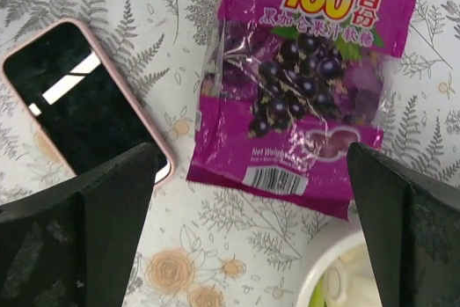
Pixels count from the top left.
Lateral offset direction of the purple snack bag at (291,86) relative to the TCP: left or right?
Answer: right
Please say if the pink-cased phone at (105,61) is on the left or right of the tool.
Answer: left
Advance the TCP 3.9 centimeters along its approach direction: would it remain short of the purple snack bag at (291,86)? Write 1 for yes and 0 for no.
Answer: 1
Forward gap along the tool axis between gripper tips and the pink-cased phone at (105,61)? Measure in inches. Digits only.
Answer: 4.7
